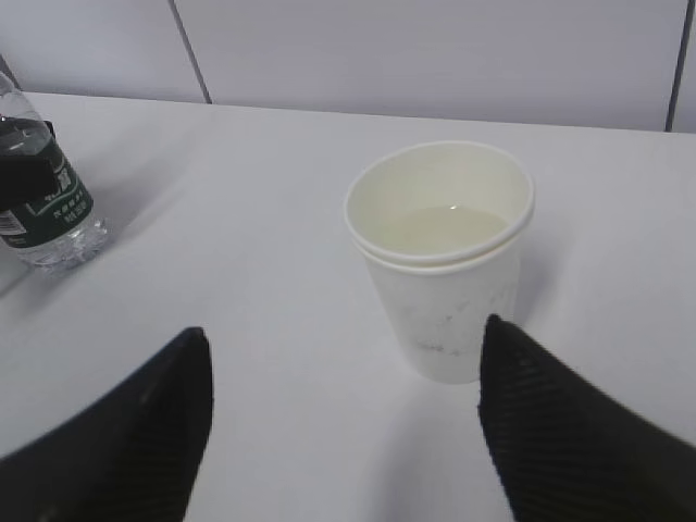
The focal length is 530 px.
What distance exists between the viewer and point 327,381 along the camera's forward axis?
0.854 ft

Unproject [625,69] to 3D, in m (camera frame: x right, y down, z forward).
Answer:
(0.182, -0.114, 0.355)

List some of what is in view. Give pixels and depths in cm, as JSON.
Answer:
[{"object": "bottle", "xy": [44, 200], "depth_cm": 34.0}, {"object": "cup", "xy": [440, 262], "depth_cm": 18.4}]

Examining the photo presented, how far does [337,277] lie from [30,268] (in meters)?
0.23

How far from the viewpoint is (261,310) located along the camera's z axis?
0.31m

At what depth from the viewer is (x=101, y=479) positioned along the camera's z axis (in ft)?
0.23

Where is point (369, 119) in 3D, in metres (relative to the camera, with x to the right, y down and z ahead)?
(0.016, -0.103, 0.448)

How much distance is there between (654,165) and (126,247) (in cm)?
35.3

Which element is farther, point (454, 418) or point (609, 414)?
point (454, 418)

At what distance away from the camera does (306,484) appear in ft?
0.73

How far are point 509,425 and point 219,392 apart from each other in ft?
0.64

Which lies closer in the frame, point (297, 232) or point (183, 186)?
point (297, 232)

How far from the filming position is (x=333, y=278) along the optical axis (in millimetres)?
313

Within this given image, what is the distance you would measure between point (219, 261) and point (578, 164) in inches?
9.46

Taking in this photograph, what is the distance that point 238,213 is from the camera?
1.263ft

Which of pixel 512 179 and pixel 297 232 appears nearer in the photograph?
pixel 512 179

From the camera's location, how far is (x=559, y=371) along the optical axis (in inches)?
3.71

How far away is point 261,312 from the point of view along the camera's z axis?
1.000 feet
